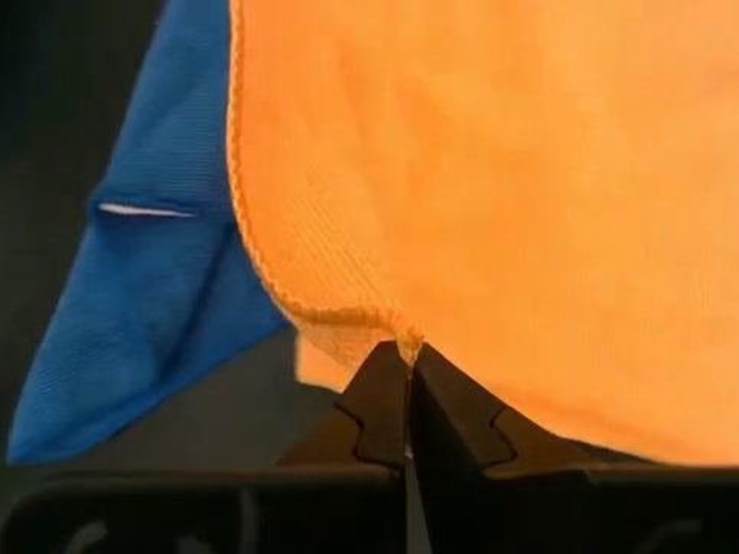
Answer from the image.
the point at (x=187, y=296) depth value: 209 millimeters
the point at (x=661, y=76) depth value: 215 millimeters
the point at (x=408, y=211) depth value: 201 millimeters
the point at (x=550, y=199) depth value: 210 millimeters
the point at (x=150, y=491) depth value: 35 millimeters
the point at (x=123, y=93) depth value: 230 millimeters
